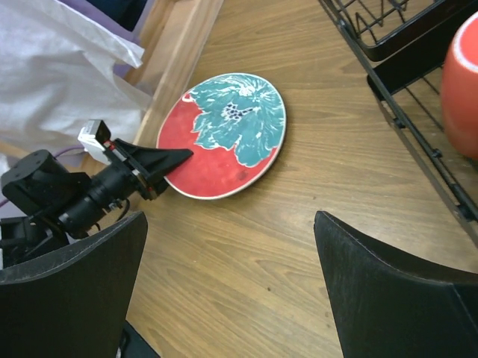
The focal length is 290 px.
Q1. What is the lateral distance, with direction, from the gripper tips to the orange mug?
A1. Right by 14.6 cm.

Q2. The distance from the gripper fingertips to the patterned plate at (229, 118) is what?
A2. 34.0 cm.

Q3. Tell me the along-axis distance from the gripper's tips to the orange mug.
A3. 9.1 cm.

